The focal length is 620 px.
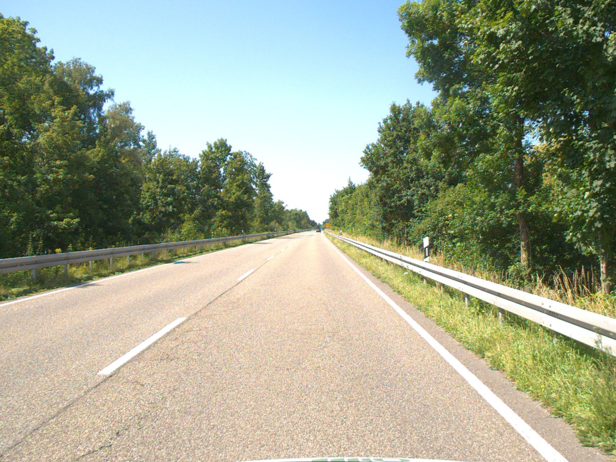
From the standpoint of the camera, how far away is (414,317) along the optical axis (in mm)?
10882

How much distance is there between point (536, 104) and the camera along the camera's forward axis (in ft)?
49.0

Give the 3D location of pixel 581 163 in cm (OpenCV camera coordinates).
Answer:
(587, -139, 1317)

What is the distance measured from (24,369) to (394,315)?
636 centimetres

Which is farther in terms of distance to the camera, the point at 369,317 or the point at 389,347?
the point at 369,317

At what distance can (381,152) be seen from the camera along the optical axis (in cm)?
4529

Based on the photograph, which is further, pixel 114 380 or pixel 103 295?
pixel 103 295

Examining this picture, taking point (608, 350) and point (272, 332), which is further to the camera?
point (272, 332)

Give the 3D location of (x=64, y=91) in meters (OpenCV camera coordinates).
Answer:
(-14.58, -8.00, 37.78)

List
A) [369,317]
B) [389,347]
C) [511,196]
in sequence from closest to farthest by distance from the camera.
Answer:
[389,347], [369,317], [511,196]

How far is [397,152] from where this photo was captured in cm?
4390

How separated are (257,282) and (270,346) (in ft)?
31.9

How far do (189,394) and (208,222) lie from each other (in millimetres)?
66471

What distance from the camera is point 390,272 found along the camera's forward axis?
18460mm

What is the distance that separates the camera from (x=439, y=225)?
34.4 m

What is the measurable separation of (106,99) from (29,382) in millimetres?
69135

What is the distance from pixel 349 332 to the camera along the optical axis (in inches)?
367

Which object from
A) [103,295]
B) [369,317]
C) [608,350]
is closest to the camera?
[608,350]

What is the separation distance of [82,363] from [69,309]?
16.5ft

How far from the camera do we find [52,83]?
37.7 meters

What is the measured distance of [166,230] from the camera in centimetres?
4941

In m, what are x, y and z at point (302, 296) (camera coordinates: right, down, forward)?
(-0.12, 1.43, 14.24)

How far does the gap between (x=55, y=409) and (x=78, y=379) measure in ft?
3.67
